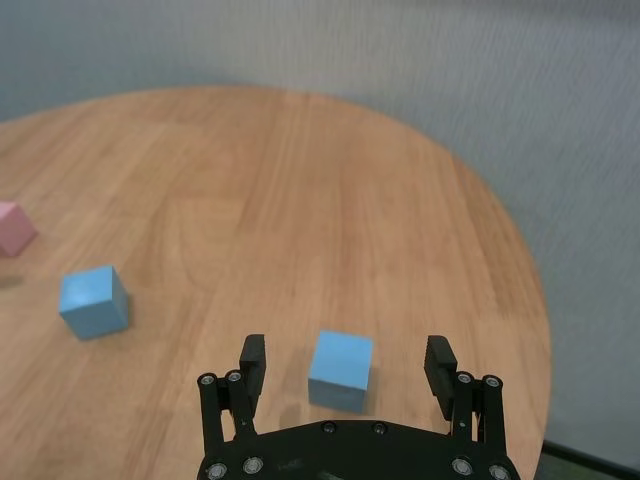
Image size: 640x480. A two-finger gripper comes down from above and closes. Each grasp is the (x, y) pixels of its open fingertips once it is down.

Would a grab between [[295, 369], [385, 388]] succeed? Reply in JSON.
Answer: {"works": true}

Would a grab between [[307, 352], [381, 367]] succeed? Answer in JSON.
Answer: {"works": true}

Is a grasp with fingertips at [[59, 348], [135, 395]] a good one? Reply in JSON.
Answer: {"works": false, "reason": "slips"}

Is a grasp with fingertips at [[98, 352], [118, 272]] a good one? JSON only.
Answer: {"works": true}

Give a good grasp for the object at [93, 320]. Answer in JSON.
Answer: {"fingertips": [[56, 323], [143, 298]]}

